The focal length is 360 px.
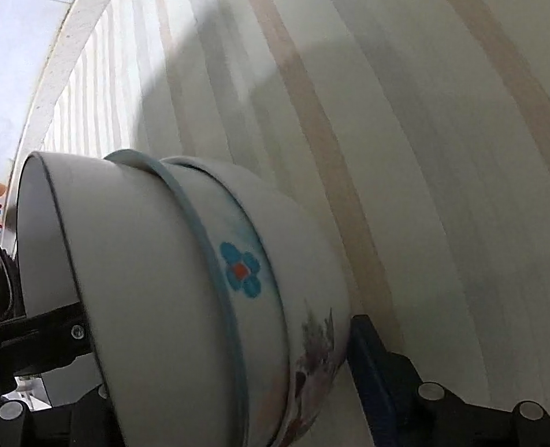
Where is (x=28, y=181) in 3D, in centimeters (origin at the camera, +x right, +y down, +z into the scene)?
(-7.8, -1.4, 9.4)

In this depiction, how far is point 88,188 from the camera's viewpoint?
6.5cm

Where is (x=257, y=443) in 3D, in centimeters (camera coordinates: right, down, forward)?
(-0.4, 5.3, 7.5)

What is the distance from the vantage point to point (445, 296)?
0.108m

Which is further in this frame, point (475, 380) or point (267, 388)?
point (475, 380)

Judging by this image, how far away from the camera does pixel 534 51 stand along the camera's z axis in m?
0.084

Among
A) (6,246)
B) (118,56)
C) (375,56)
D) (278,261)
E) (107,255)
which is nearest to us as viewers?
(107,255)

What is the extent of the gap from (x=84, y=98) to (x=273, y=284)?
0.386 meters

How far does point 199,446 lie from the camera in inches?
2.49

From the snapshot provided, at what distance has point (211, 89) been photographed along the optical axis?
0.627 ft

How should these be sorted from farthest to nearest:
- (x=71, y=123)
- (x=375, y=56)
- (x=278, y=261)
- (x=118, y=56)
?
(x=71, y=123), (x=118, y=56), (x=375, y=56), (x=278, y=261)

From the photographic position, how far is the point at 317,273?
3.65 inches

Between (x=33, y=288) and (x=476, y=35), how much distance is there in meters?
0.191

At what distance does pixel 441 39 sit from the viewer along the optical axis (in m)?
0.106

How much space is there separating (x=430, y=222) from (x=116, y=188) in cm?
9.6

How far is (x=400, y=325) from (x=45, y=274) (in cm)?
13.8

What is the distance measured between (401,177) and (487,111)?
0.039m

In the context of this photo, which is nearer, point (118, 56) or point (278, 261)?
point (278, 261)

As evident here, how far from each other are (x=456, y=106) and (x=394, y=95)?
2.4cm

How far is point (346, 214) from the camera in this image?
0.442 feet

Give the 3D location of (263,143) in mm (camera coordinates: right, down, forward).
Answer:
(-5, -37, 164)

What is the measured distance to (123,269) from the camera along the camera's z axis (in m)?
0.060

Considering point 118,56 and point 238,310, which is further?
point 118,56
